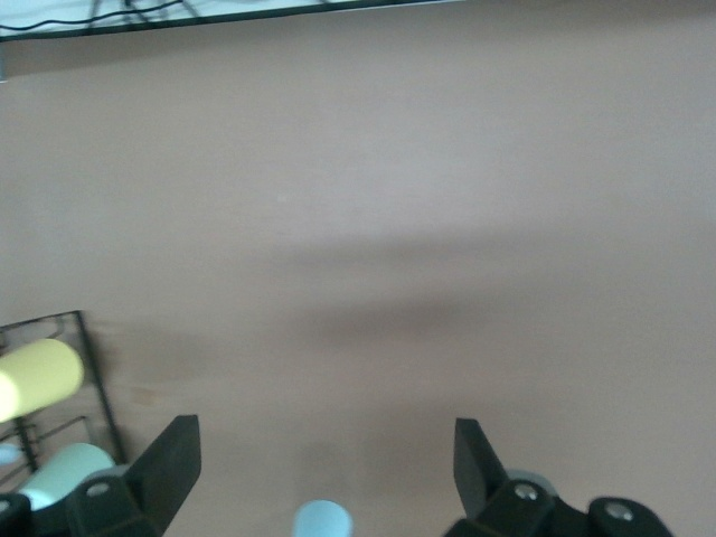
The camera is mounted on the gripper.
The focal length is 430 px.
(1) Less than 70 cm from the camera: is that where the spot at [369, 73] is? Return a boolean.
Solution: true
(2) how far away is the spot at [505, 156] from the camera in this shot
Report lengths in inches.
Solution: 20.1 in
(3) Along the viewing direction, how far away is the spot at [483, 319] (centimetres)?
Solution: 53.9 cm
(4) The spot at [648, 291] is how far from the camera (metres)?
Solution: 0.523 m
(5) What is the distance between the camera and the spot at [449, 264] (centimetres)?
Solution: 53.3 cm
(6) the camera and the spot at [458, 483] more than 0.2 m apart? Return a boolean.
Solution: false
